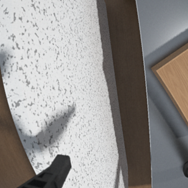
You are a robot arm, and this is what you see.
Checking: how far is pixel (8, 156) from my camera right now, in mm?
Roughly 1520 mm.
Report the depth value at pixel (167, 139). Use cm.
Roughly 45.8 cm.
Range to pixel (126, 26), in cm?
Roughly 98.5 cm.
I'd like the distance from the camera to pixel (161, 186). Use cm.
Roughly 51.2 cm.
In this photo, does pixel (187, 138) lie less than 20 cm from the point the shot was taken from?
No.
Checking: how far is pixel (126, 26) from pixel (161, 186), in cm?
Roughly 97.5 cm.
